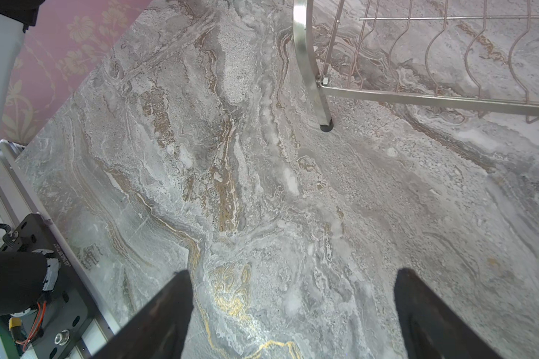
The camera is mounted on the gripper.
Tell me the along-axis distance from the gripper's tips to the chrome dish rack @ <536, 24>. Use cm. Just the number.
24.2
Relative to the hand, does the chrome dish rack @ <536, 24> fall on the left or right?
right
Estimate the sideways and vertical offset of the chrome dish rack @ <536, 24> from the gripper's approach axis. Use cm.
27.3 to the right, then 7.6 up
